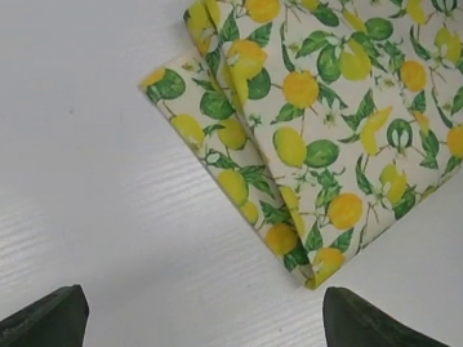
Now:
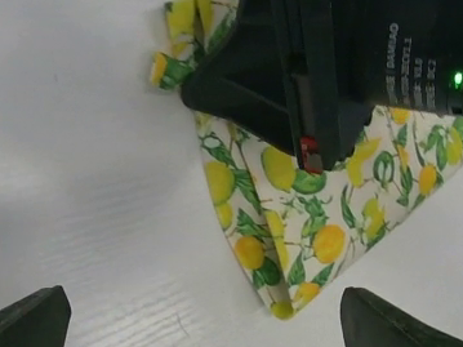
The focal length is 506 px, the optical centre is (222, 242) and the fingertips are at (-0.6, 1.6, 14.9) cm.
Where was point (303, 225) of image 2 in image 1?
[317, 196]
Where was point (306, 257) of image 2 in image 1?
[322, 225]
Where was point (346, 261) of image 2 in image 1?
[369, 226]
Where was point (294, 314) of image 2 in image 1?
[320, 281]
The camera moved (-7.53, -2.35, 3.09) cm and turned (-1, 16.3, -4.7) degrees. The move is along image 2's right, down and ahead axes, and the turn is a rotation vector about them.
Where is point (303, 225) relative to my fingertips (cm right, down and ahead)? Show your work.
Match in image 1: (317, 196)
Lens distortion: small
With the camera's turn undone = (317, 196) rotated by (1, -16.3, 4.7) degrees = (176, 190)
Shift in x = 176 - 303 = -127 px
Pixels from centre = 176 - 222 = -46 px
Depth = (focal length * move right - pixels from centre * move ahead) / shift = (506 * (-7.53) - (-46) * 3.09) / (-127) = (-3810.18 - (-142.14)) / (-127) = -3668.04 / (-127) = 28.9 cm
Right of the camera = (x - centre x) * depth / focal length = (303 - 222) * 28.9 / 506 = 4.6 cm
Down from the camera = (y - centre y) * depth / focal length = (225 - 242) * 28.9 / 506 = -1.0 cm
From the fingertips = (right, down, depth) - fingertips = (4.6, -1.0, 28.9) - (-0.6, 1.6, 14.9) = (5.2, -2.6, 14.0) cm
Between the fingers? no
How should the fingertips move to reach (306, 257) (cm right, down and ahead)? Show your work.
Match in image 1: (322, 225)
Lens distortion: small
With the camera's turn undone = (322, 225) rotated by (1, -16.3, 4.7) degrees = (178, 219)
Shift in x = 178 - 306 = -128 px
Pixels from centre = 178 - 222 = -44 px
Depth = (focal length * move right - pixels from centre * move ahead) / shift = (506 * (-7.53) - (-44) * 3.09) / (-128) = (-3810.18 - (-135.96)) / (-128) = -3674.22 / (-128) = 28.7 cm
Right of the camera = (x - centre x) * depth / focal length = (306 - 222) * 28.7 / 506 = 4.8 cm
Down from the camera = (y - centre y) * depth / focal length = (257 - 242) * 28.7 / 506 = 0.9 cm
From the fingertips = (right, down, depth) - fingertips = (4.8, 0.9, 28.7) - (-0.6, 1.6, 14.9) = (5.4, -0.7, 13.8) cm
Between the fingers? no
